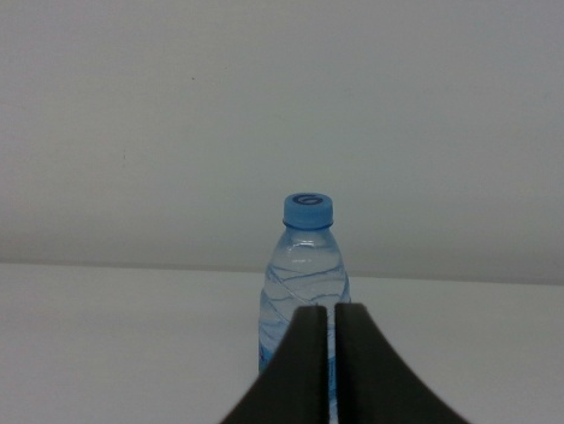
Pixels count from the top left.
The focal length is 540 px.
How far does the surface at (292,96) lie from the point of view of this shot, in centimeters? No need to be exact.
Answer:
Maybe 58 cm.
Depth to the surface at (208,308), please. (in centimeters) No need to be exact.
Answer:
About 54 cm.
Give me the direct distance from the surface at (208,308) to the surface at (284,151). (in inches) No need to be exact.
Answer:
approx 8 in
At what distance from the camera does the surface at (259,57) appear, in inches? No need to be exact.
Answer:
23 in, roughly.
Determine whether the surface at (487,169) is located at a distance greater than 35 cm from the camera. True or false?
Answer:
True
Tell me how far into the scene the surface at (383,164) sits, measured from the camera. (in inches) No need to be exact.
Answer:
About 24 in from the camera.
